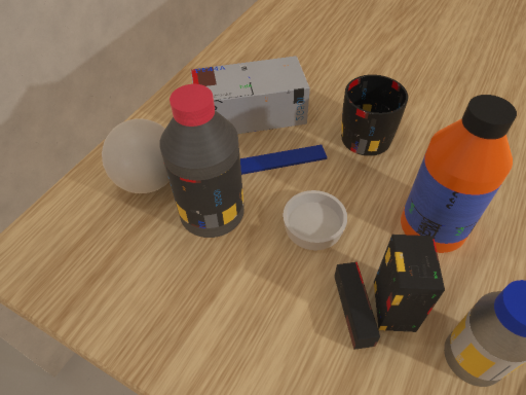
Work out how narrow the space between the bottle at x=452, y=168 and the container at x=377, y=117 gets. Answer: 6 centimetres.
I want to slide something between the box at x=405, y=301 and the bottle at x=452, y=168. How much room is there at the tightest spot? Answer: 4 centimetres.
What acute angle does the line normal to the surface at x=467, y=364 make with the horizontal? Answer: 0 degrees.
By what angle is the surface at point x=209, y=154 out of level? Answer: 57 degrees.
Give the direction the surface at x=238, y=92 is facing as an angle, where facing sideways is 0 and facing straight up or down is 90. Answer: 88 degrees.
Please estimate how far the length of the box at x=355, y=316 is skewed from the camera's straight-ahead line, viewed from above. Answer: 7 degrees.
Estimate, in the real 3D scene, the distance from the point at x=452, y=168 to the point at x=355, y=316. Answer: 13 centimetres.
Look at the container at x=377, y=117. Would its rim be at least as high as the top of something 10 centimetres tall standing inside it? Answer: No.
